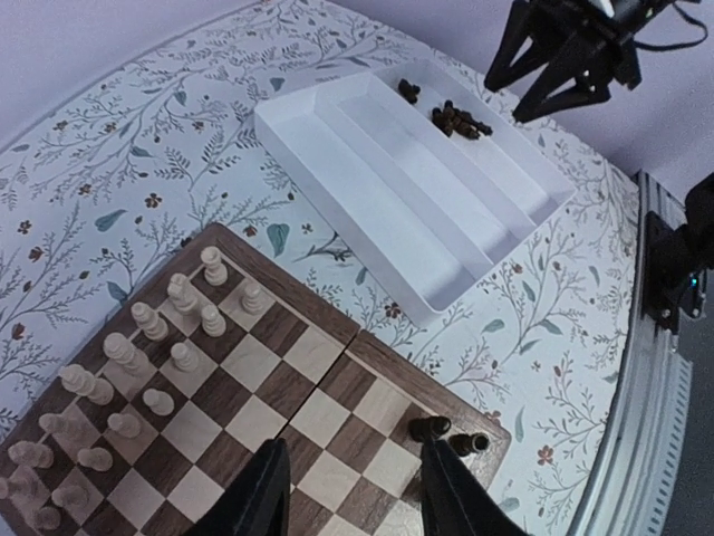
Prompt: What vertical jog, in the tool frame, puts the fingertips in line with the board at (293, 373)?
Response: You'd move 83 mm down.

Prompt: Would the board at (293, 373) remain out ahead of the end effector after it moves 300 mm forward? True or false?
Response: False

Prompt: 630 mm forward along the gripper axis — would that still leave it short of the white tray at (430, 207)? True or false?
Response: False

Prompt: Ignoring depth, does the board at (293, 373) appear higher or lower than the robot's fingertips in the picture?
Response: The board at (293, 373) is higher in the picture.

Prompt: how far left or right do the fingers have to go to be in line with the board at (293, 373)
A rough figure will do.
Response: Best guess: 41 mm left.

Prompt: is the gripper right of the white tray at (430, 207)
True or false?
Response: False

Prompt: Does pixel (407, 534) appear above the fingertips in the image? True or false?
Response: False.

